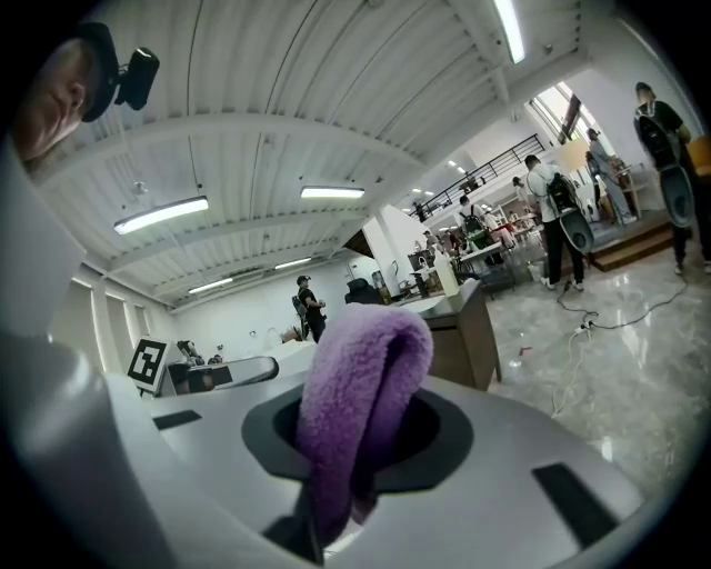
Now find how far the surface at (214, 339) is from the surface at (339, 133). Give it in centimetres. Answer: Roughly 630cm.
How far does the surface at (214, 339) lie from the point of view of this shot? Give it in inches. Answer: Roughly 170in.
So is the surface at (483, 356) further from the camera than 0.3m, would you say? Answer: Yep
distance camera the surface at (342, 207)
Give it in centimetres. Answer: Roughly 385cm.
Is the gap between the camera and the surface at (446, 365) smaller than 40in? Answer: Yep
